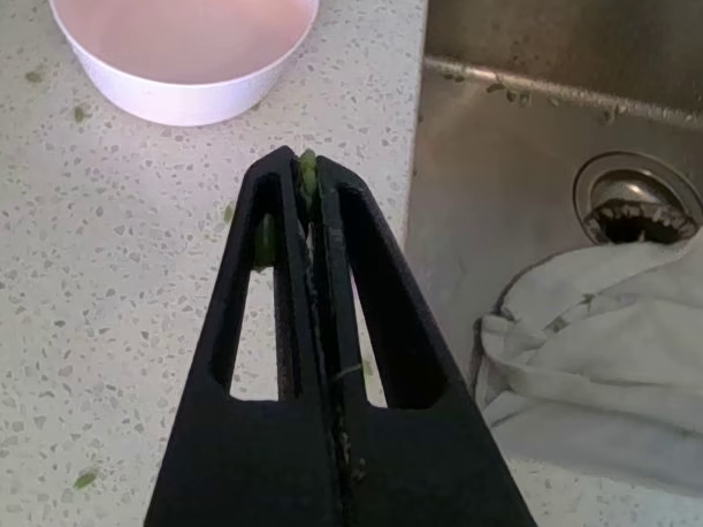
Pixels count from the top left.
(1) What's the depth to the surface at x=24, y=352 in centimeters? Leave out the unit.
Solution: 27.9
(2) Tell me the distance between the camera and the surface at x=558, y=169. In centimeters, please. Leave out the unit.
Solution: 69.2
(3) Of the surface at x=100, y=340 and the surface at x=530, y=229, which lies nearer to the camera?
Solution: surface at x=100, y=340
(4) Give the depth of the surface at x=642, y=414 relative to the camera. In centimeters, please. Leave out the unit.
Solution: 60.1
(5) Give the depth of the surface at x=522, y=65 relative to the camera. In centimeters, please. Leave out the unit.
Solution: 70.0
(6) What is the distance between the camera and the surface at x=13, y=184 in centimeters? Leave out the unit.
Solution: 30.8
